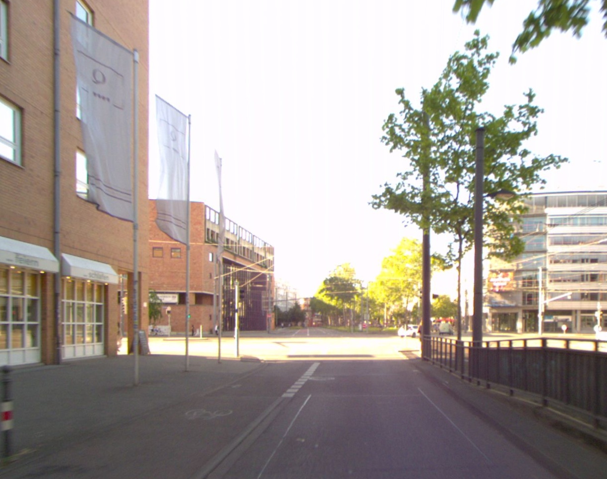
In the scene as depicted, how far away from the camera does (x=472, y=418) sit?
696 cm

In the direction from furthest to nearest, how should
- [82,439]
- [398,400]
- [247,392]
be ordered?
[247,392]
[398,400]
[82,439]

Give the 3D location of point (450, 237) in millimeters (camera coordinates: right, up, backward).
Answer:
(5146, 74, -15353)

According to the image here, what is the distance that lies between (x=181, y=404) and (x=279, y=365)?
356 inches

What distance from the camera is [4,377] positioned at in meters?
12.7

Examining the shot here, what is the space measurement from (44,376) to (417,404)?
1026 cm

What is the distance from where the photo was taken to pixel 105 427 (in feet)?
23.7

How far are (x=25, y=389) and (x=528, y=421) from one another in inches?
427

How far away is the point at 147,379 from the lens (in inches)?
512

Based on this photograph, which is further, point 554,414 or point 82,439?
point 82,439

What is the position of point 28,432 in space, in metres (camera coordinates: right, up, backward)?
(-4.00, -2.89, -6.85)

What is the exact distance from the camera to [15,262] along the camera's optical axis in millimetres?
13804

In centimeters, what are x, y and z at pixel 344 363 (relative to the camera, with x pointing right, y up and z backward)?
(179, -510, -1803)

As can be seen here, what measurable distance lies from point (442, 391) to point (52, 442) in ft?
24.8

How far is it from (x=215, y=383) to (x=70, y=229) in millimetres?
8393

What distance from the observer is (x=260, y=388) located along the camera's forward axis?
11.6 m

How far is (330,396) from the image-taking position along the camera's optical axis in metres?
9.98

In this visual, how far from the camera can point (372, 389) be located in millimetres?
11083

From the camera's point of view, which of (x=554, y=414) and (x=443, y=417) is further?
(x=443, y=417)

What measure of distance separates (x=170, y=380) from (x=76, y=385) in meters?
2.30

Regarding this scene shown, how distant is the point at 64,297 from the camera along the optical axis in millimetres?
16928

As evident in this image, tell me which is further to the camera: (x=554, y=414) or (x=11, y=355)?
(x=11, y=355)

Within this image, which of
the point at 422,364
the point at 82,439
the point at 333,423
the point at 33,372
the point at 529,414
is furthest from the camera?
the point at 422,364
